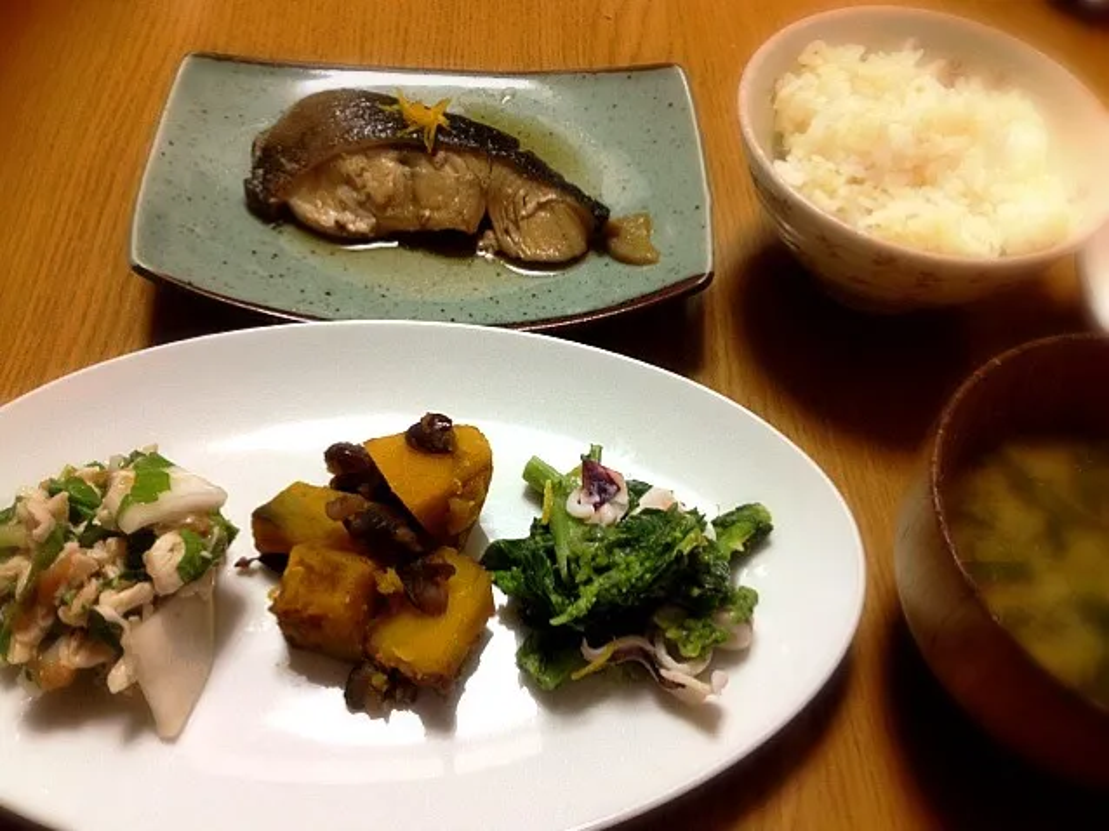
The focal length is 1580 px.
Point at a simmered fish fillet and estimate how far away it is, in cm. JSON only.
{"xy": [416, 183], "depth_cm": 54.9}
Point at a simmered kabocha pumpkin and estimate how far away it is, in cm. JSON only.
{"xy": [385, 557], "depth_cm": 41.7}
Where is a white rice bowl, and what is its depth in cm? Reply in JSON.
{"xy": [920, 152], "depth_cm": 49.7}
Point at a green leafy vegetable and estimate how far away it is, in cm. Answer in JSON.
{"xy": [621, 574], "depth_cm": 41.5}
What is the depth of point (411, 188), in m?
0.548
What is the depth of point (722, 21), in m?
0.634
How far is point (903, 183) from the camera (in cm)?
49.6
